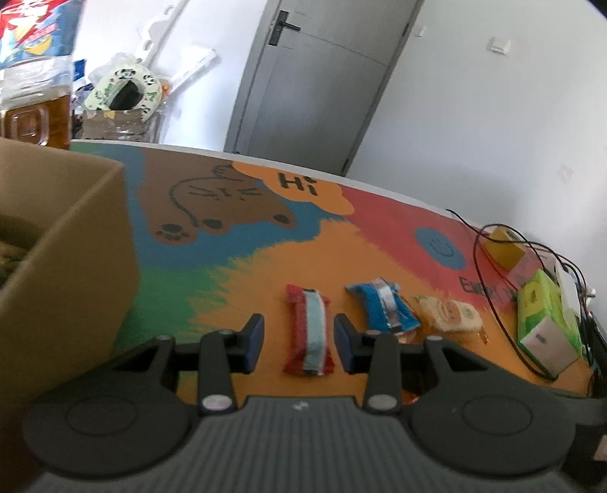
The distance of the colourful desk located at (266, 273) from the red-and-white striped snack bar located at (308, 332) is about 7.0 centimetres.
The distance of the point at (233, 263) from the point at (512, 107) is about 110.4 centimetres.
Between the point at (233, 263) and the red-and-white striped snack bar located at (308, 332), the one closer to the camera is the red-and-white striped snack bar located at (308, 332).
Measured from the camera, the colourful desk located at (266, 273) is 22.5 centimetres away.
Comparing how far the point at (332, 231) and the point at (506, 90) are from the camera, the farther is the point at (506, 90).
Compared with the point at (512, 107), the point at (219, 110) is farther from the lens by 81.8 centimetres.
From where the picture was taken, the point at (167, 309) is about 17.0 centimetres away.
